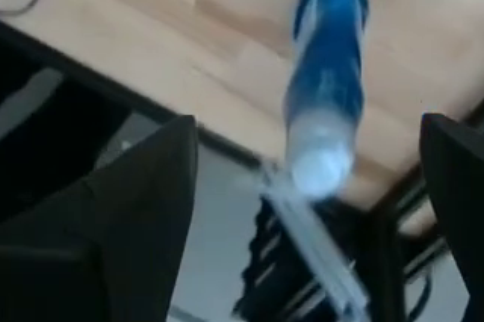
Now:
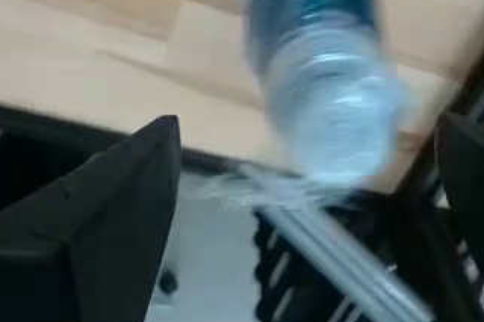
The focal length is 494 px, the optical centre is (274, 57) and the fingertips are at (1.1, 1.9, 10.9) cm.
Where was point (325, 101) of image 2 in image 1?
[315, 154]
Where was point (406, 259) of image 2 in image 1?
[363, 258]
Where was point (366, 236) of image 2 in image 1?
[340, 237]
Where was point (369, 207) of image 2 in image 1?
[347, 218]
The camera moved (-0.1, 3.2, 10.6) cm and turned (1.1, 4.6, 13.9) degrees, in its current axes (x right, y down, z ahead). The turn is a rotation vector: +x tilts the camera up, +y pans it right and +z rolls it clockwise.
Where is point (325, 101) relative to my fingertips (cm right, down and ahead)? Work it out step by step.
Match in image 1: (315, 154)
Lens distortion: small
Without the rotation = (315, 154) rotated by (-1.1, -4.6, -13.9) degrees = (299, 155)
Shift in y = 155 - 101 = 54 px
Pixels from centre = 155 - 57 = 98 px
Depth = (focal length * move down - pixels from centre * move ahead) / shift = (494 * 3.2 - 98 * 10.6) / 54 = (1580.8 - 1038.8) / 54 = 542 / 54 = 10.0 cm
Right of the camera = (x - centre x) * depth / focal length = (325 - 274) * 10.0 / 494 = 1.0 cm
Down from the camera = (y - centre y) * depth / focal length = (101 - 57) * 10.0 / 494 = 0.9 cm
From the fingertips = (right, down, depth) - fingertips = (1.0, 0.9, 10.0) - (1.1, 1.9, 10.9) = (-0.1, -1.0, -0.9) cm
Would the fingertips close on that exact spot? maybe
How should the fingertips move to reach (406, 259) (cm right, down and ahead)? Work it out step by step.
Match in image 1: (363, 258)
Lens distortion: small
Without the rotation = (363, 258) rotated by (-1.1, -4.6, -13.9) degrees = (370, 244)
Shift in x = 370 - 406 = -36 px
Pixels from centre = 370 - 274 = 96 px
Depth = (focal length * move right - pixels from centre * move ahead) / shift = (494 * (-0.1) - 96 * 10.6) / (-36) = (-49.4 - 1017.6) / (-36) = -1067 / (-36) = 29.6 cm
Right of the camera = (x - centre x) * depth / focal length = (406 - 274) * 29.6 / 494 = 7.9 cm
Down from the camera = (y - centre y) * depth / focal length = (259 - 57) * 29.6 / 494 = 12.1 cm
From the fingertips = (right, down, depth) - fingertips = (7.9, 12.1, 29.6) - (1.1, 1.9, 10.9) = (6.8, 10.2, 18.7) cm
Would the fingertips close on that exact spot? no
